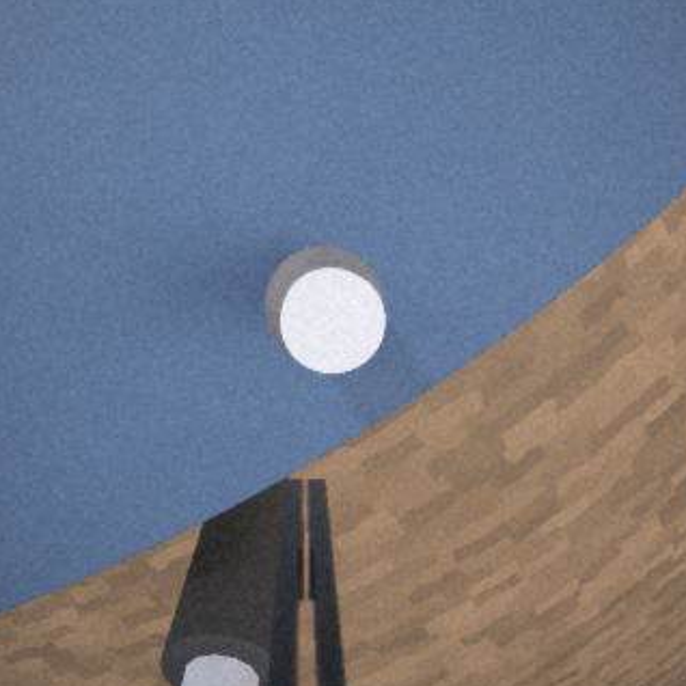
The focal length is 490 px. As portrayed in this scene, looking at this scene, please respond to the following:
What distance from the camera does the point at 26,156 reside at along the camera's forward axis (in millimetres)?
228

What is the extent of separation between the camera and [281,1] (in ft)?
0.741

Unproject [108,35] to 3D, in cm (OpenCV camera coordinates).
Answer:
(-13.5, -17.6, 21.9)

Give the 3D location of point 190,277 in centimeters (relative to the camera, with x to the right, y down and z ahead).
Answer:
(-8.2, -3.5, 25.3)

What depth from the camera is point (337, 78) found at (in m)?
0.239

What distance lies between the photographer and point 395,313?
268 mm

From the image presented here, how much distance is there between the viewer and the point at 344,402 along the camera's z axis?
0.901 feet

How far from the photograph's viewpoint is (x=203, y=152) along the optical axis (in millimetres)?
240

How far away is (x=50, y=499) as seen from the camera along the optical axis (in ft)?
0.888

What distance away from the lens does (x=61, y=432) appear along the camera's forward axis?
0.263 meters

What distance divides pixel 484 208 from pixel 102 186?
21.6 cm
